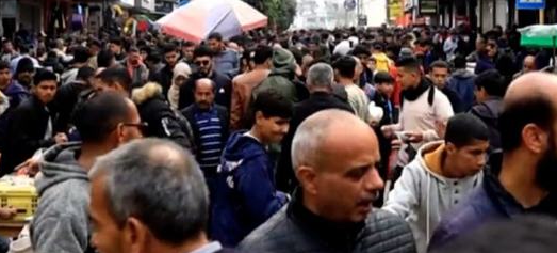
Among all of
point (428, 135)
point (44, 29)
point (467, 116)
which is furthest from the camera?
point (44, 29)

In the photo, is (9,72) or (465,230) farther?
(9,72)

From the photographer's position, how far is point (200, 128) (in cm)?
808

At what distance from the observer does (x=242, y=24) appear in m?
16.1

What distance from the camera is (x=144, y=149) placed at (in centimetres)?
258

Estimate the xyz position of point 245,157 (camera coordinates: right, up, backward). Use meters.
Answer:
(-0.18, -0.17, -5.43)

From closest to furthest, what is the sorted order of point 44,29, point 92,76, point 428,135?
point 428,135, point 92,76, point 44,29

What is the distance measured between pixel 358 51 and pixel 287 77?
5.51 meters

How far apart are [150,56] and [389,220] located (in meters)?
12.2

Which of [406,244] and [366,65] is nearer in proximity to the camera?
[406,244]

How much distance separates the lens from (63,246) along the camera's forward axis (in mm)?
3491

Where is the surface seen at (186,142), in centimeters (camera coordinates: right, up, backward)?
(-65, -11, -692)

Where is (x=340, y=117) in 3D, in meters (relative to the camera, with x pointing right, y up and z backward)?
(0.22, 0.03, -3.39)

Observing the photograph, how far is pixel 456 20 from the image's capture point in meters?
43.6

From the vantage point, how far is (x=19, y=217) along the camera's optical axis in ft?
21.1

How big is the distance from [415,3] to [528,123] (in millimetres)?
51640

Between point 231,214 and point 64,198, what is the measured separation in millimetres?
1856

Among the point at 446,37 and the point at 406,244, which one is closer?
the point at 406,244

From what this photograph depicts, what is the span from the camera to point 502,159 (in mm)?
3379

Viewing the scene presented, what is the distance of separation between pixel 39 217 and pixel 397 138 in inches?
156

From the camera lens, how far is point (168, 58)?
13089 millimetres

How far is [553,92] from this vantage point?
328 cm

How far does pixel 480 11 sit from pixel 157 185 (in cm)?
4250
